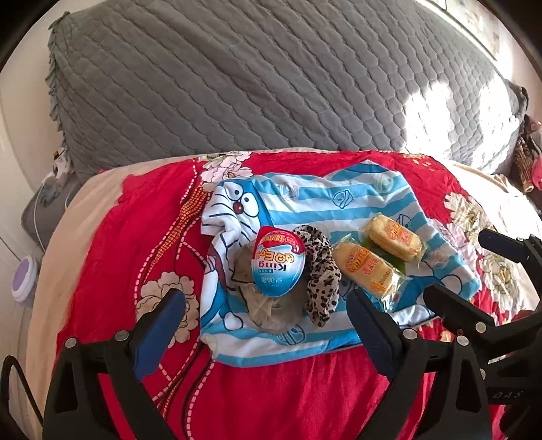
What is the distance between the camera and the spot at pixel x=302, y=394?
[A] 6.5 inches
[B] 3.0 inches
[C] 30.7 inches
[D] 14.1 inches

[A]

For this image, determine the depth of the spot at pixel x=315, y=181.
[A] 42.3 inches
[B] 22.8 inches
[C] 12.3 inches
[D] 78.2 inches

[C]

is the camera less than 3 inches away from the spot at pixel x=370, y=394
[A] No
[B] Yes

[A]

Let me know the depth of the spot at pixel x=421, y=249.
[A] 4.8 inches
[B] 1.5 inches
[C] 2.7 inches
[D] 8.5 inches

[D]

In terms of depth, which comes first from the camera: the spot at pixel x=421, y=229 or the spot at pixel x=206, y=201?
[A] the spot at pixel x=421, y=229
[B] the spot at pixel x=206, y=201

[A]

